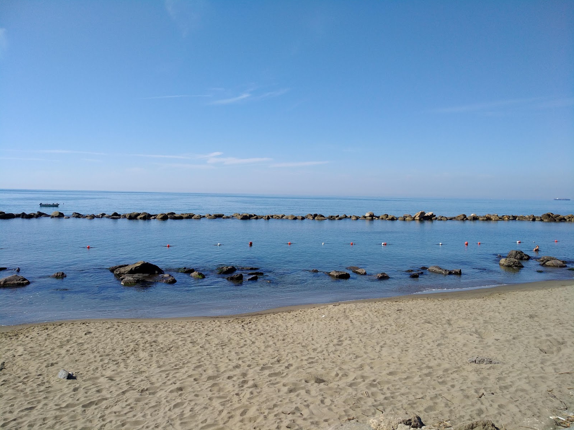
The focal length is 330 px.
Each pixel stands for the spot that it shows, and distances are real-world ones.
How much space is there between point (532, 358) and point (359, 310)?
22.0 ft

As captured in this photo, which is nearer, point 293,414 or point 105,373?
point 293,414

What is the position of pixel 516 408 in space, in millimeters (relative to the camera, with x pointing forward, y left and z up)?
(6767, -4744, -3996)

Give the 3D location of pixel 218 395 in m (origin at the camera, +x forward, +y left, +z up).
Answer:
(7.56, 1.59, -4.16)

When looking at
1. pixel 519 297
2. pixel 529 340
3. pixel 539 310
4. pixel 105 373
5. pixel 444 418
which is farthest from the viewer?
pixel 519 297

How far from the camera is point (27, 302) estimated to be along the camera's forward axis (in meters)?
16.5

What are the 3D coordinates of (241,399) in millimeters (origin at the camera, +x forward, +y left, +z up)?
(7361, 1027, -4142)

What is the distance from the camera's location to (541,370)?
836 centimetres

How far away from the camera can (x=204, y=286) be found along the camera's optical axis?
66.4 ft

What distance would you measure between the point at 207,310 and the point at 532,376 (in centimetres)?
1282

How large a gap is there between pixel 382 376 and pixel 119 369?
7028 mm

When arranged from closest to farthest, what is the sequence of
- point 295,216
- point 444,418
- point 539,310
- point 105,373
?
point 444,418, point 105,373, point 539,310, point 295,216

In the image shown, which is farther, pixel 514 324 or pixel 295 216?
pixel 295 216

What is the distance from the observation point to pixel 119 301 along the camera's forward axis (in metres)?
17.3

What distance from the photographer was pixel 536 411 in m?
6.61

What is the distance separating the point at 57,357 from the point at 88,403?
3.45m

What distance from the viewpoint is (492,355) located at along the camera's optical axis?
370 inches

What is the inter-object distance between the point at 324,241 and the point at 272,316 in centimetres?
2609

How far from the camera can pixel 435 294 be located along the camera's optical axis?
19209mm

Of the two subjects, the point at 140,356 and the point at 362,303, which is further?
the point at 362,303

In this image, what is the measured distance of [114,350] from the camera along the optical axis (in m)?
10.3

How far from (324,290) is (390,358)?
34.6 ft

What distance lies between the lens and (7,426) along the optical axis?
6.44 m
